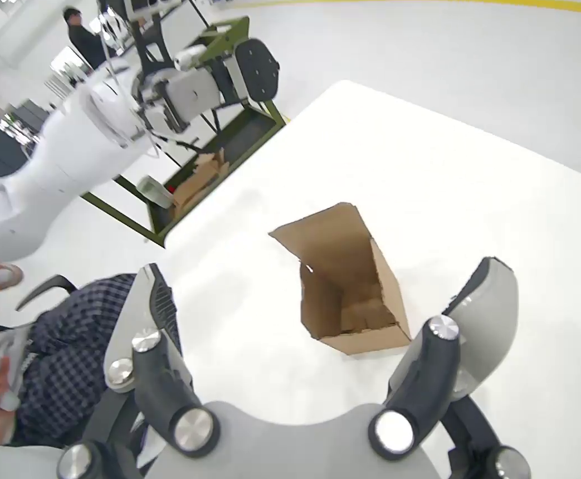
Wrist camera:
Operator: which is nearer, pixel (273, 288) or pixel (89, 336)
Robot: pixel (273, 288)
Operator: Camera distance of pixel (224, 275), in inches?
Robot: around 19.8 inches
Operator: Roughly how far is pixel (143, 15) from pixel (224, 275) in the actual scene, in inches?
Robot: around 14.9 inches
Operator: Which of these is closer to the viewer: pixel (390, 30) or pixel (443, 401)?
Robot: pixel (443, 401)
